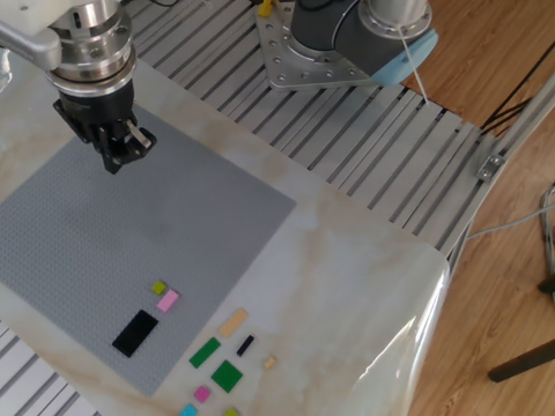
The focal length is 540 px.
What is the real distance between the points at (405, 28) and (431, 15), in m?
0.056
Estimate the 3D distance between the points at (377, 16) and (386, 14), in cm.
1.8
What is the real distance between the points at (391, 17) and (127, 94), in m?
0.483
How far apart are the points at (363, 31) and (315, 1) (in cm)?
11.1
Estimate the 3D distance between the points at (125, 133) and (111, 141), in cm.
4.4
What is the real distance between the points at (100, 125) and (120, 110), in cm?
4.0
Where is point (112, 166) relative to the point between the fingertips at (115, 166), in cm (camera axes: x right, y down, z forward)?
0.1, 0.2, -2.0
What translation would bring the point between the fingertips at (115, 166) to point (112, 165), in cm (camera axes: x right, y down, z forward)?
0.1, 0.0, -2.2
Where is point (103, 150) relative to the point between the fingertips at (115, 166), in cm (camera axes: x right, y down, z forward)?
-0.6, -1.6, -4.1
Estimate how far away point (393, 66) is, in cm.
86.1
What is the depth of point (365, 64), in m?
0.900
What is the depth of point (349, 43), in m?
0.903
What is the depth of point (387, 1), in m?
0.787
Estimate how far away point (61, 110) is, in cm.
59.9
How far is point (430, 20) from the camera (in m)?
0.832
